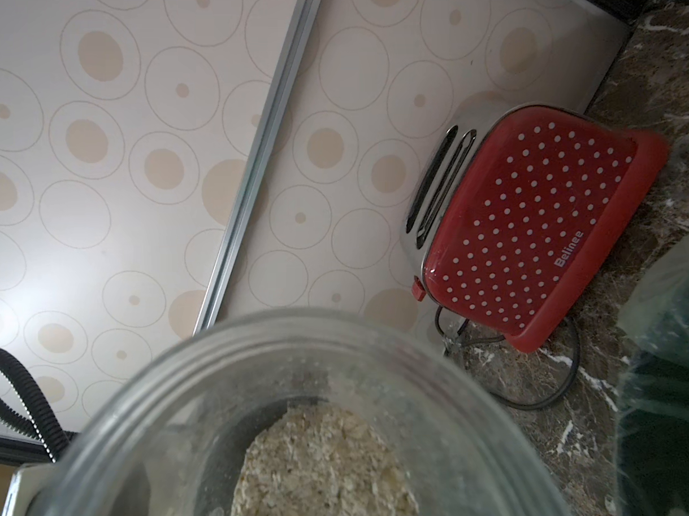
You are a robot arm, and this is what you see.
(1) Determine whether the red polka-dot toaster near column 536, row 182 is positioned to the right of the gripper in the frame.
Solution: yes
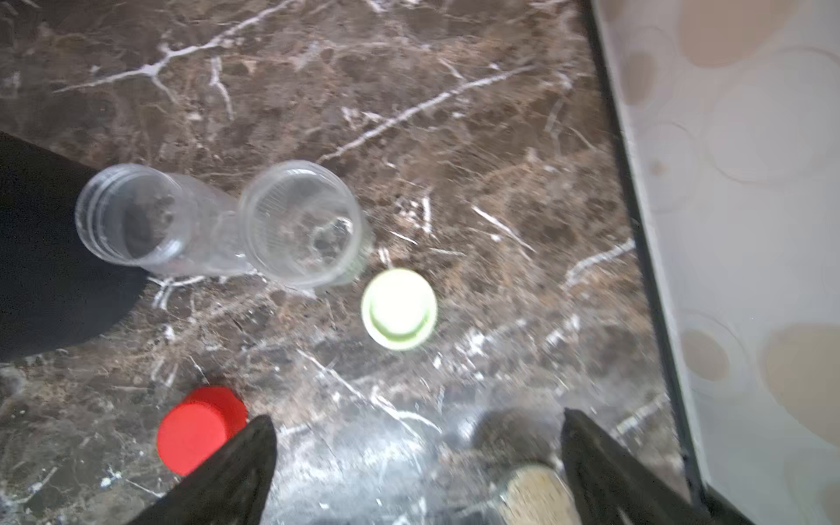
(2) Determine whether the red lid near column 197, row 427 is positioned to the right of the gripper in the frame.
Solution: no
